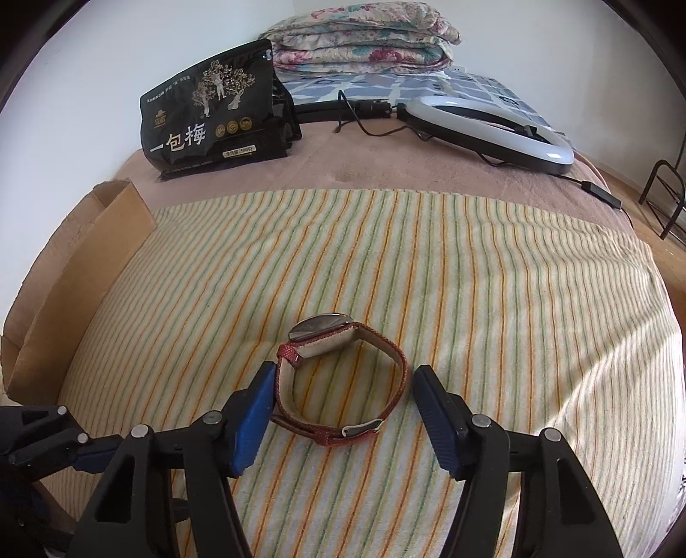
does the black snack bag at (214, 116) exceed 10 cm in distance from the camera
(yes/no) yes
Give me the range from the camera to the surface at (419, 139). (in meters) roughly 0.268 m
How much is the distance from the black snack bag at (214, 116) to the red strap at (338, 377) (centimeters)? roughly 32.5 cm
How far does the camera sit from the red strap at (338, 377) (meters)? roughly 0.123 m
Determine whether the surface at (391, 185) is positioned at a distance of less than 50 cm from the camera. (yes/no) yes
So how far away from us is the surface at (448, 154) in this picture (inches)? roughly 9.6 in
